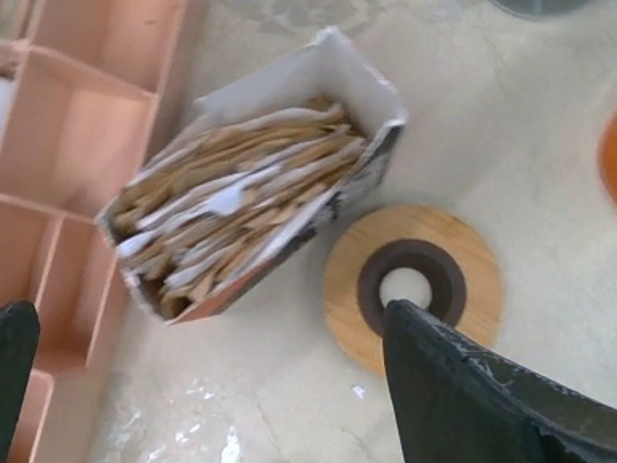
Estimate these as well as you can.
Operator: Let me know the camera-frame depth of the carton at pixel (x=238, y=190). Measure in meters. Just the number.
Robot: 0.259
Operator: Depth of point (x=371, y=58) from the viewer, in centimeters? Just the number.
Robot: 40.0
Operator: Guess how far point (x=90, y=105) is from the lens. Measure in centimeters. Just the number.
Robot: 37.1
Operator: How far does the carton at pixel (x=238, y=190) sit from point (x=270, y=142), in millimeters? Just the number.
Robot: 30
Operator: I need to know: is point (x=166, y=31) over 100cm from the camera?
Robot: no
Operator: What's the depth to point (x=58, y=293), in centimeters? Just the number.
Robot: 34.6
